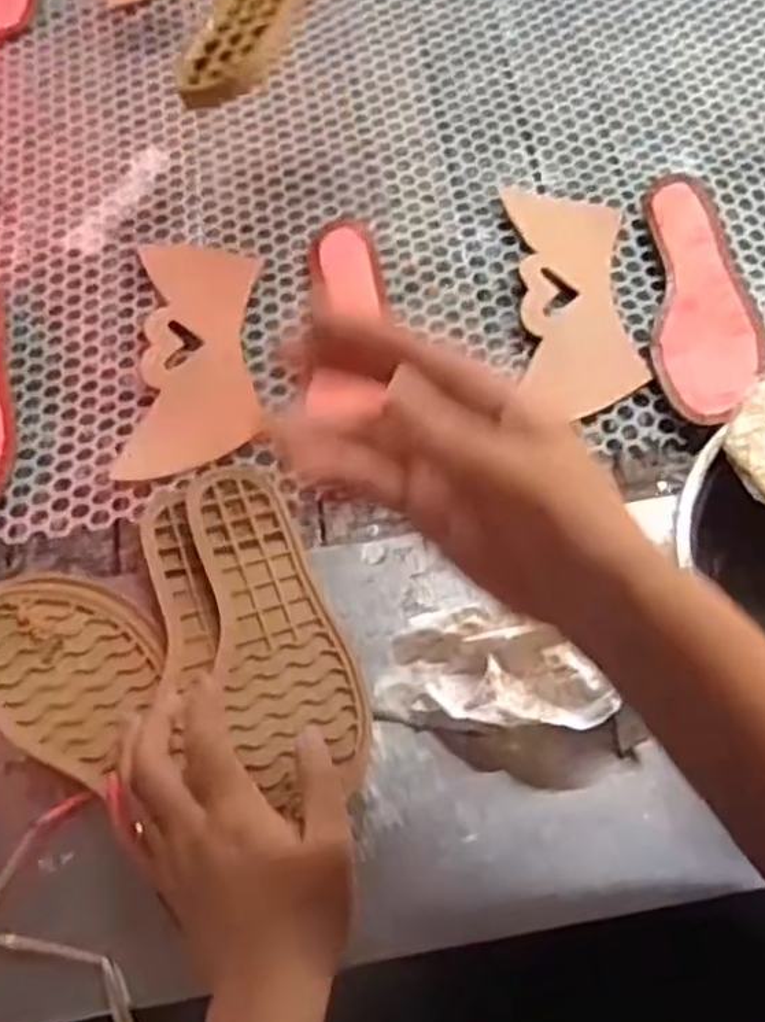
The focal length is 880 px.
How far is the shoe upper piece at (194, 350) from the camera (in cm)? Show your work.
Edge pixels: (200, 247), (169, 480)
True span ≈ 16.4 cm
Span in the image = √((200 − 169)² + (480 − 247)²) = 235 px
Depth = focal length × true span ÷ span in the image = 880 × 16.4 ÷ 235 = 61.4 cm
